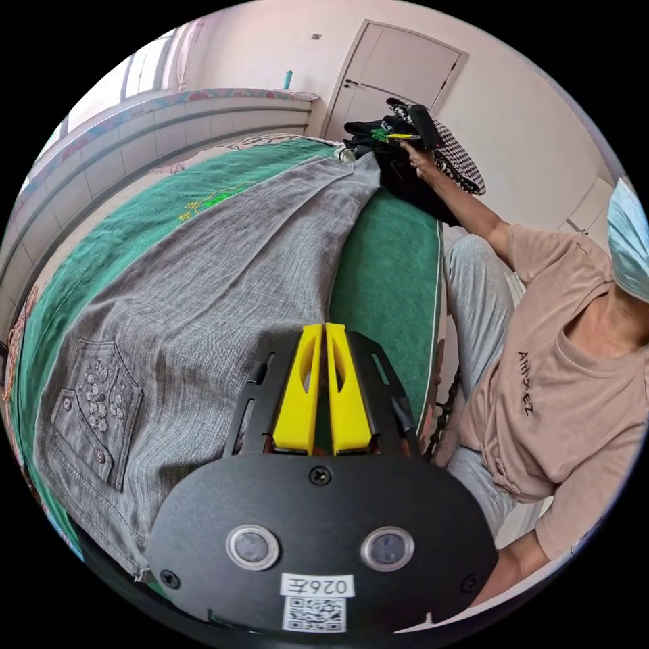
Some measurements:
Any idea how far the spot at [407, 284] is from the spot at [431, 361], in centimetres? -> approximately 17.7 centimetres
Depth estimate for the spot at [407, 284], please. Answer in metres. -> approximately 0.393 metres
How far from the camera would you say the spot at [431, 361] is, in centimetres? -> approximately 31.5 centimetres
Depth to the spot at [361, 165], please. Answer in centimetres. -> approximately 61.2 centimetres
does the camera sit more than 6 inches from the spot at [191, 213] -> yes
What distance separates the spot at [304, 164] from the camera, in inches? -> approximately 20.4 inches
